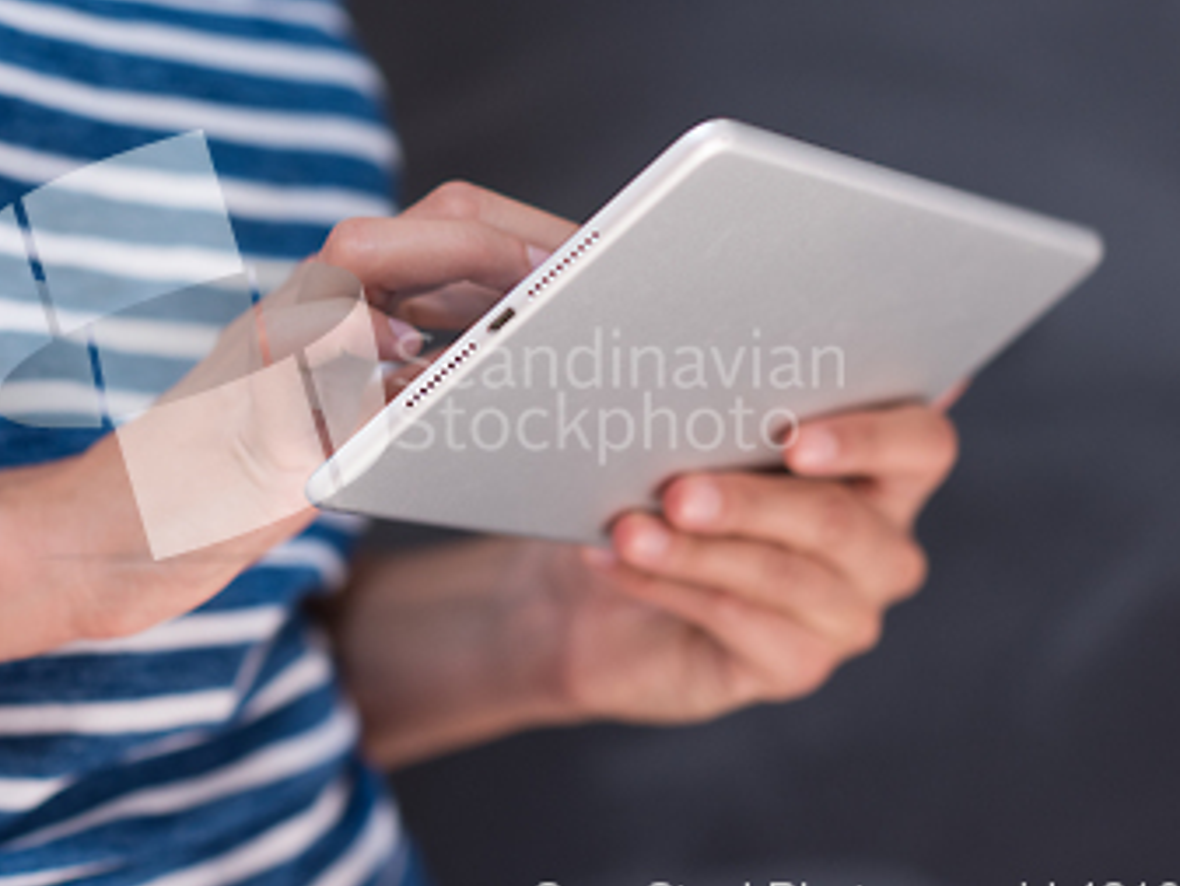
the white tablet @ (702, 334) distance from lens: 16 inches
the surface at (1, 99) distance to camera: 19 inches
sensor-to-surface at (12, 751) distance: 19 inches
front-most of the surface at (299, 365), the surface at (316, 737): the surface at (299, 365)
real distance the white tablet @ (702, 334) to the surface at (299, 365): 4 inches
